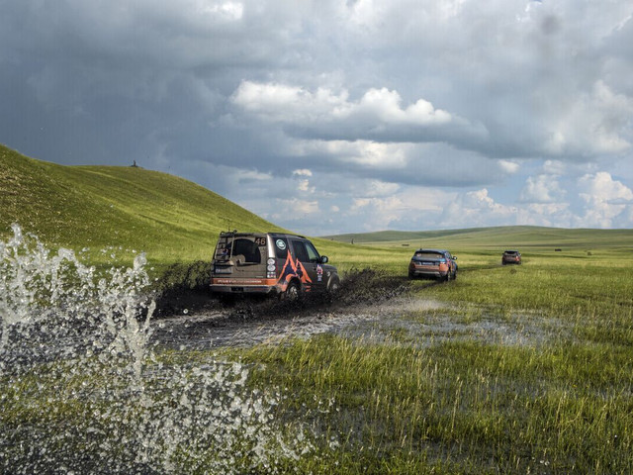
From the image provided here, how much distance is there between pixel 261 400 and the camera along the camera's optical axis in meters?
6.16

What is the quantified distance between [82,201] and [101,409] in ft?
178

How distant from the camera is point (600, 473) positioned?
15.2ft

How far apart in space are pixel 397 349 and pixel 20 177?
54010mm

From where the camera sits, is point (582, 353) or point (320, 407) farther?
point (582, 353)

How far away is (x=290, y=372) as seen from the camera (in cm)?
774

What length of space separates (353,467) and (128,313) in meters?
5.77

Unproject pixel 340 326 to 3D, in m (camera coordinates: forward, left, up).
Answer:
(12.57, -0.61, -2.23)

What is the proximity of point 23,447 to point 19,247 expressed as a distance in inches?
1319

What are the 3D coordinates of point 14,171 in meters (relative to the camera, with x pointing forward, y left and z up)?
(52.44, 31.77, 6.92)

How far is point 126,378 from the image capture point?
23.6 feet

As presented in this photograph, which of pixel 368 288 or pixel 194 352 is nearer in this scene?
pixel 194 352

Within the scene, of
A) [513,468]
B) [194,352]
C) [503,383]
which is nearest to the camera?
[513,468]

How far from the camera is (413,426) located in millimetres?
5582

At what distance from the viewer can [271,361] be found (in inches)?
328

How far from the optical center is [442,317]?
14328mm

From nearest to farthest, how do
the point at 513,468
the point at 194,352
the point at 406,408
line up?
the point at 513,468, the point at 406,408, the point at 194,352

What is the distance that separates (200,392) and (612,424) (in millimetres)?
5069

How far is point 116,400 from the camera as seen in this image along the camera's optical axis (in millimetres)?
6293

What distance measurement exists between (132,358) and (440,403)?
5.06 m

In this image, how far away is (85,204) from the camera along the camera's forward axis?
54.5m

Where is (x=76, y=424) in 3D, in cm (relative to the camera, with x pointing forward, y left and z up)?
(560, 269, -209)
